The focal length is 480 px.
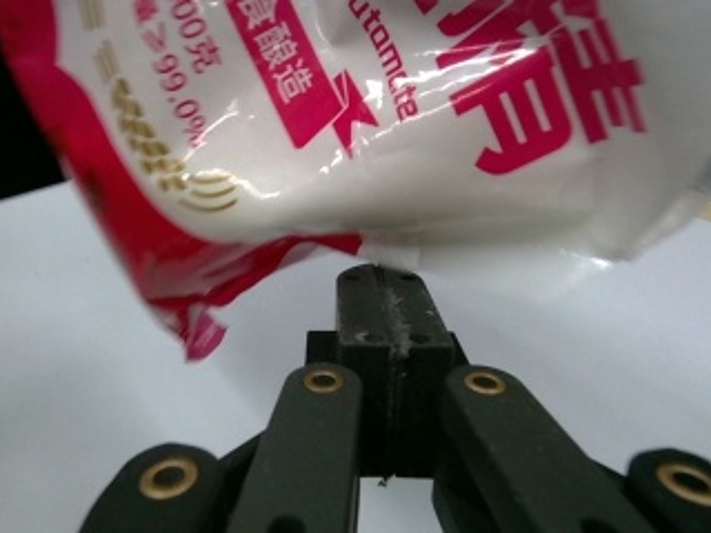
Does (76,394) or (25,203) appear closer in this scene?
(76,394)

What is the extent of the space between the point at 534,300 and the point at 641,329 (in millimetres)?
57

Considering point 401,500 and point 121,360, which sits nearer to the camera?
point 401,500

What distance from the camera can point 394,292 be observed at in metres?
0.101

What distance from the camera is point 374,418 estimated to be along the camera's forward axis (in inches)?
3.13

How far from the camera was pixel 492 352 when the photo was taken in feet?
0.861

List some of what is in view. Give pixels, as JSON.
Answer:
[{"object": "pouch", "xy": [389, 123]}]

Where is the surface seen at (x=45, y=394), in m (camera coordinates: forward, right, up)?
(0.226, -0.151, -0.062)

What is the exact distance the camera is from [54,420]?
0.701 feet

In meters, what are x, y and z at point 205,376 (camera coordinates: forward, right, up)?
(0.237, -0.075, -0.055)

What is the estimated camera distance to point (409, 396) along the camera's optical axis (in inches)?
3.12

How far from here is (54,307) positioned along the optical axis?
276mm

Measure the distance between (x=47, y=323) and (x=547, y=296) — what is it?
296 millimetres

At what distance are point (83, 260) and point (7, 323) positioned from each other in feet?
0.210

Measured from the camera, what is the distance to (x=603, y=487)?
0.053 metres

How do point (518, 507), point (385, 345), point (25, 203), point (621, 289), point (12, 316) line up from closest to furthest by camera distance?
point (518, 507) < point (385, 345) < point (12, 316) < point (621, 289) < point (25, 203)

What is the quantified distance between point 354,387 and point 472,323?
0.219 m

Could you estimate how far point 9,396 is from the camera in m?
0.224
